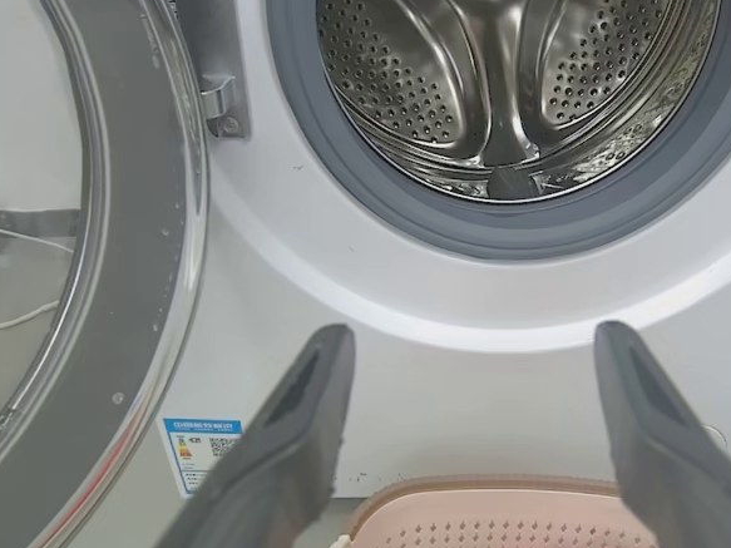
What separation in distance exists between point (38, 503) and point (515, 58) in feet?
2.284

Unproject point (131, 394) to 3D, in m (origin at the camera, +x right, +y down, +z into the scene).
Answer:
(-0.115, 0.060, 0.329)

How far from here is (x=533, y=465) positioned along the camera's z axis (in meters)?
0.594

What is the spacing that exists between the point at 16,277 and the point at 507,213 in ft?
1.070

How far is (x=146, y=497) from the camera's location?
0.703 meters

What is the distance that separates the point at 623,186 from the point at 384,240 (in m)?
0.193

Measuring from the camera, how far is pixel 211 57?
422mm

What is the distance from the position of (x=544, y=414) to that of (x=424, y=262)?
19.2cm

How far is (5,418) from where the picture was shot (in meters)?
0.313

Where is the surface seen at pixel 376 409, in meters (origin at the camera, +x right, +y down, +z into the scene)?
(0.010, 0.123, 0.564)

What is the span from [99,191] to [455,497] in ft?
1.174

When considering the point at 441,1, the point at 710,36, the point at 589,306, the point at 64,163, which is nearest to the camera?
the point at 64,163

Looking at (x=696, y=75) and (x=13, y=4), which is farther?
(x=696, y=75)

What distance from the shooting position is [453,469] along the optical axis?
1.976ft

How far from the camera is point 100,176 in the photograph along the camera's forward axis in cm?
30.9

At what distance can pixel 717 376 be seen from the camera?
51.4 centimetres

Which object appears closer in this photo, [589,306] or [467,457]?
[589,306]

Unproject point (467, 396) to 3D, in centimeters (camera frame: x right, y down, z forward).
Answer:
(9.0, 11.1, 54.8)

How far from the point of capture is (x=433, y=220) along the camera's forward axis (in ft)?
1.574

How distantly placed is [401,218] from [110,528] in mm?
460

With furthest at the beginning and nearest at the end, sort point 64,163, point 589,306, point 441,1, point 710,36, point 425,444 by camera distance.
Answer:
point 441,1, point 425,444, point 589,306, point 710,36, point 64,163

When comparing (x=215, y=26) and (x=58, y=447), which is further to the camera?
(x=215, y=26)

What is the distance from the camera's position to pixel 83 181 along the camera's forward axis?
308 millimetres
